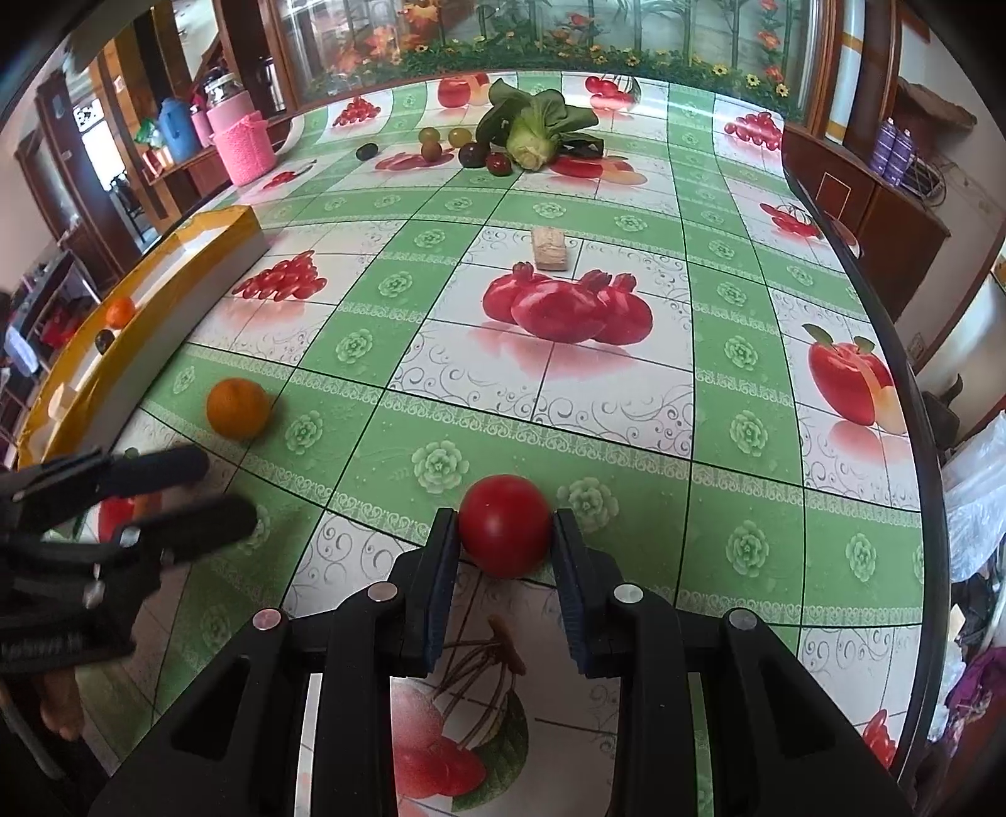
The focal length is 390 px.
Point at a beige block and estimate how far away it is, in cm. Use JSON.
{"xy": [549, 249], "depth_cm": 18.8}
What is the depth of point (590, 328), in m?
0.18
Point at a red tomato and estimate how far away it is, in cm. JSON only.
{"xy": [505, 525], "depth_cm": 10.5}
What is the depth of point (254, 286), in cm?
22.7
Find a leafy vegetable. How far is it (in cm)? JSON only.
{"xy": [535, 129], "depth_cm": 26.5}
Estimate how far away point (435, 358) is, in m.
0.17
